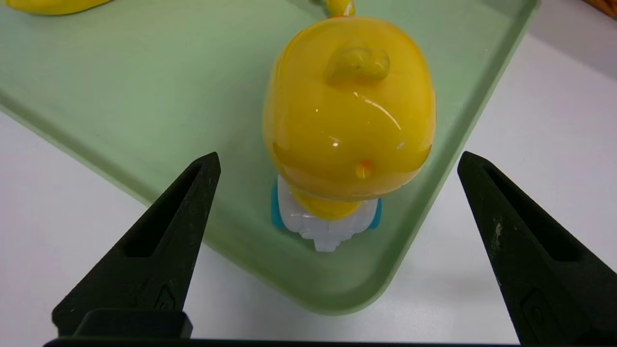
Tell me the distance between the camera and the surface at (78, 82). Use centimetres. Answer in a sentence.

Measured from the camera, the surface at (78, 82) is 18.9 cm away.

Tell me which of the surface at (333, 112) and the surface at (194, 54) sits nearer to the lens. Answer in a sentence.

Between the surface at (333, 112) and the surface at (194, 54), the one that comes first in depth is the surface at (333, 112).

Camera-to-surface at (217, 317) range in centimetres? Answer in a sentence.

The surface at (217, 317) lies at roughly 17.0 cm from the camera.

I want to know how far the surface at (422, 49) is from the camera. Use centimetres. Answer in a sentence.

From the viewpoint of this photo, the surface at (422, 49) is 20.4 cm away.

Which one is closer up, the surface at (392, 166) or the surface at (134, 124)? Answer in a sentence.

Of the surface at (392, 166) and the surface at (134, 124), the one in front from the camera's view is the surface at (392, 166).

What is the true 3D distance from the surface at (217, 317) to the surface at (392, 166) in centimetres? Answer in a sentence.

The segment joining the surface at (217, 317) and the surface at (392, 166) has a length of 14.1 cm.

